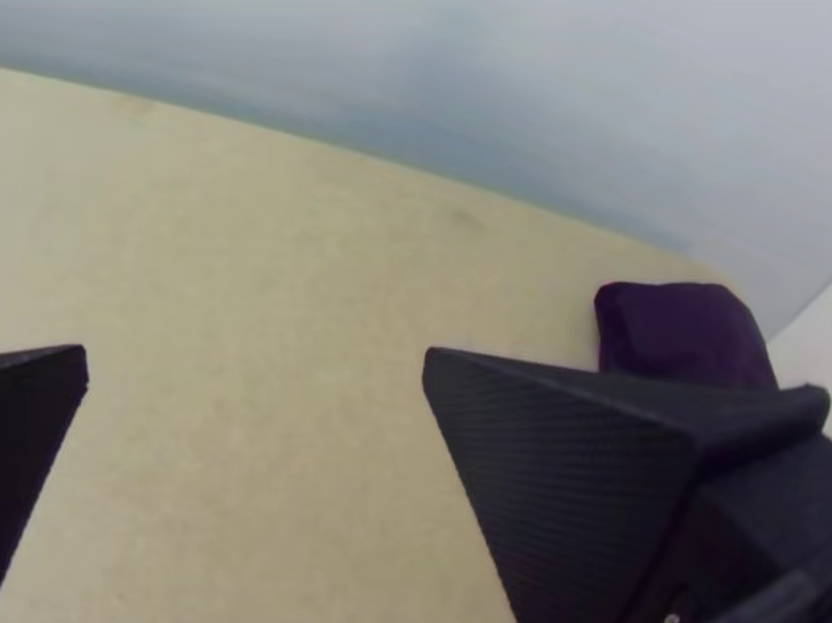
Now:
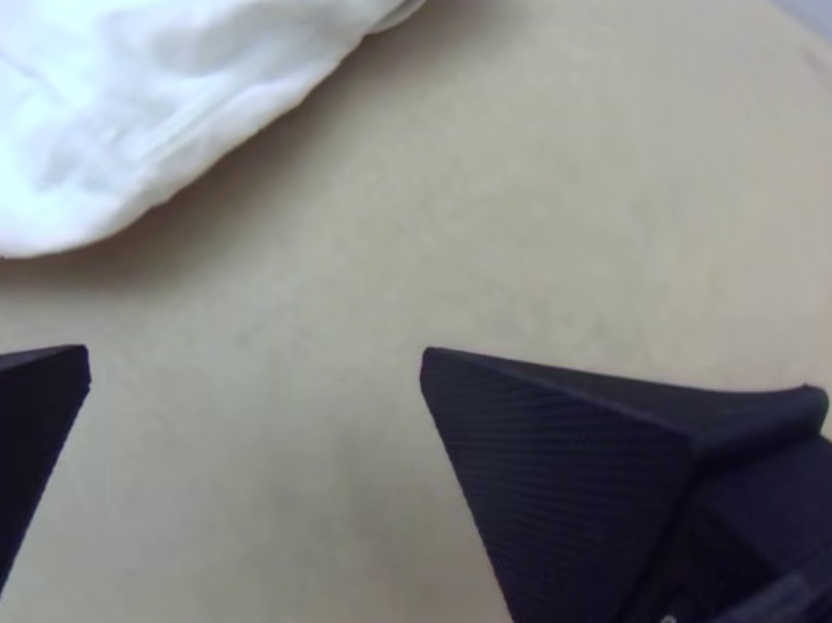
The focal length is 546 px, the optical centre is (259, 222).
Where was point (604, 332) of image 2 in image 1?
[187, 489]
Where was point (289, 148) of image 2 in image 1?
hidden
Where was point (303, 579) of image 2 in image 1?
out of view
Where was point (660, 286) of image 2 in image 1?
[233, 456]
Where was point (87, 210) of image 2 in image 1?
out of view
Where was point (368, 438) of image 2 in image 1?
[48, 555]
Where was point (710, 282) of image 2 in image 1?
[281, 447]
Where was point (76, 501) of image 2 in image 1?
out of view
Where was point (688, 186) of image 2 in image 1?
[269, 380]
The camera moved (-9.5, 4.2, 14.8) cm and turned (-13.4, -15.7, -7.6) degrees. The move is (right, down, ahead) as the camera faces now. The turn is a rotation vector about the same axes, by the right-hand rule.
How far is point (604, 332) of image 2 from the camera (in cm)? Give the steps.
In image 1: (187, 489)
Lens distortion: too large to triangulate
Depth by eye: about 15.9 cm
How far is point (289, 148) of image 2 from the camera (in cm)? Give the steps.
In image 1: hidden, so can't triangulate
Depth by eye: about 20.8 cm
